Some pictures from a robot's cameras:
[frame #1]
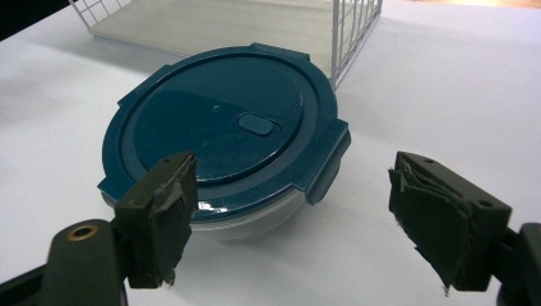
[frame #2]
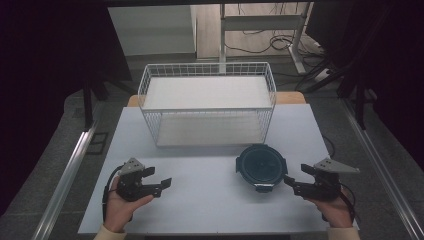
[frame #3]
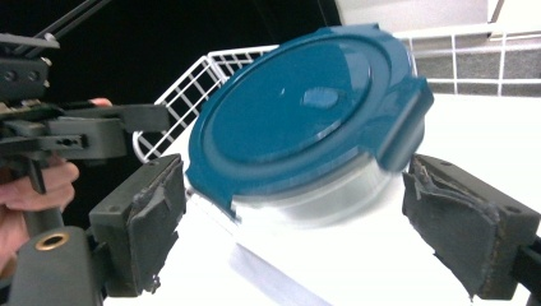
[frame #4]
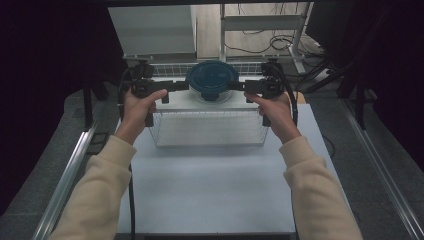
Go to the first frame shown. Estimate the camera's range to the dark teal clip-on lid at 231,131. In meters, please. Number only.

0.16

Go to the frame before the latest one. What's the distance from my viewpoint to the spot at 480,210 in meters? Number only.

0.07

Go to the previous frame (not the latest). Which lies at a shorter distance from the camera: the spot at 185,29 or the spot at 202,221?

spot at 202,221

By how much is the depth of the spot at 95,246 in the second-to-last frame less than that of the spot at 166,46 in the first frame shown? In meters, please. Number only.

0.29

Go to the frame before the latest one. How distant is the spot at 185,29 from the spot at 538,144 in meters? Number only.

1.03

